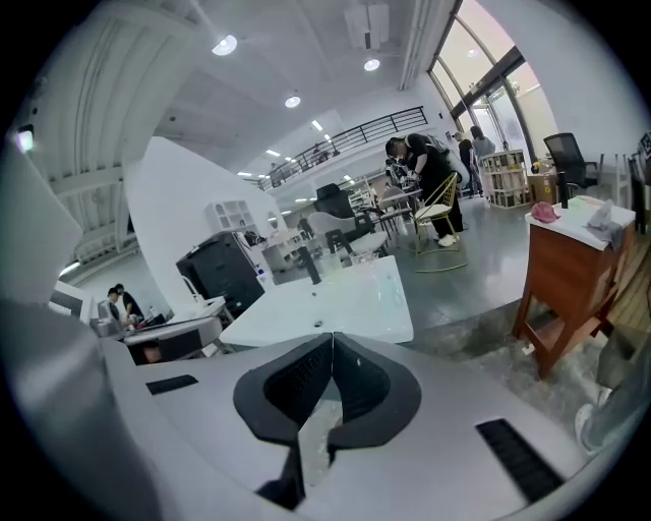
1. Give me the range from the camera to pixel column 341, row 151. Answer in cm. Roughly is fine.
Maybe 515 cm.
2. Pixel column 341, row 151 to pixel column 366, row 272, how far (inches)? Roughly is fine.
Looks like 246 in.
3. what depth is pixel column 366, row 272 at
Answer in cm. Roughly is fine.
It's roughly 58 cm from the lens.
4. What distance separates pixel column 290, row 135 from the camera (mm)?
Close to 4861 mm.
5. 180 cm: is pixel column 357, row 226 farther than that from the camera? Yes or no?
No
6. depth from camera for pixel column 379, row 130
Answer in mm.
Roughly 4569 mm from the viewpoint.
